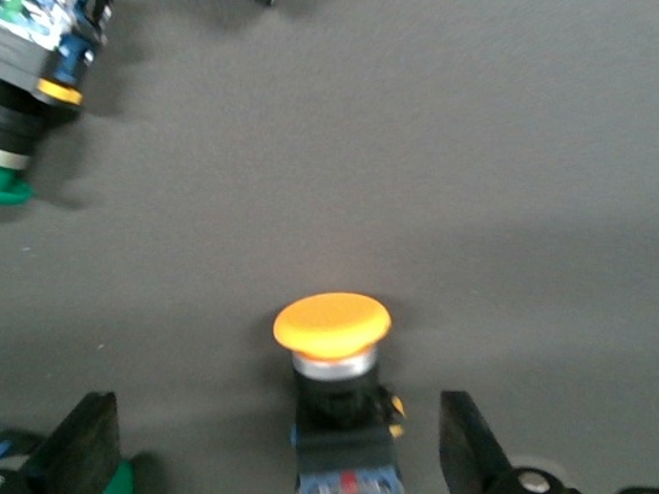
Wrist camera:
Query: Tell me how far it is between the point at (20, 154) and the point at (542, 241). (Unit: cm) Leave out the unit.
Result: 18.5
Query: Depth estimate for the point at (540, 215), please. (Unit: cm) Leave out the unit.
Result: 20.6
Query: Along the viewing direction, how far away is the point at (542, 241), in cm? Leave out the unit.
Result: 20.8
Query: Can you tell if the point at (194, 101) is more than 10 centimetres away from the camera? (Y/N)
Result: Y
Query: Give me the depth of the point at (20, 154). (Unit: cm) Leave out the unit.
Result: 17.2
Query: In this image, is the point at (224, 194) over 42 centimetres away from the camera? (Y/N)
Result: N
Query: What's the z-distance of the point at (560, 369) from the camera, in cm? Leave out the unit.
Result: 21.9
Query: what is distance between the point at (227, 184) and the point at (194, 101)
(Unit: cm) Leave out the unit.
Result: 3.1
